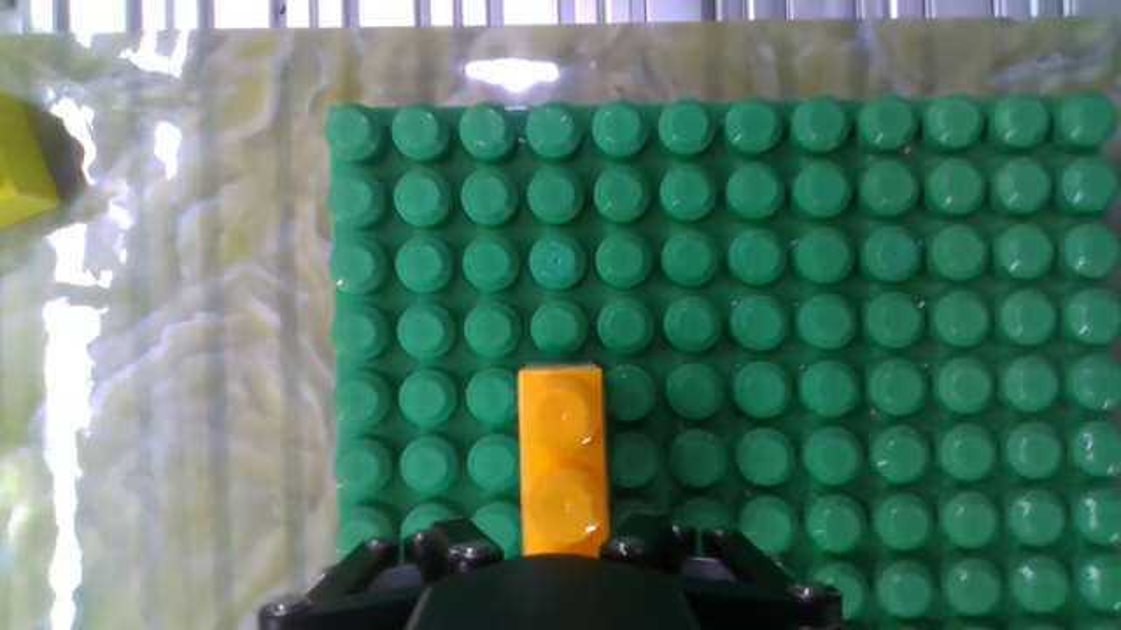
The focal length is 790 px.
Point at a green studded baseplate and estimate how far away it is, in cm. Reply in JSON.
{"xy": [818, 263], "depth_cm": 37.5}
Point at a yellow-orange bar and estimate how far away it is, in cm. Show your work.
Position in the image: (563, 436)
Endpoints: (521, 463), (605, 460)
Span in the image = √((605 − 521)² + (463 − 460)²) = 84 px
Physical span ≈ 3.1 cm
Distance = focal length × physical span ÷ span in the image = 790 × 3.1 ÷ 84 = 29.2 cm
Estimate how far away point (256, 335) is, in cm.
43.0
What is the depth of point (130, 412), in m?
0.426
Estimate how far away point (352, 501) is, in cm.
37.3
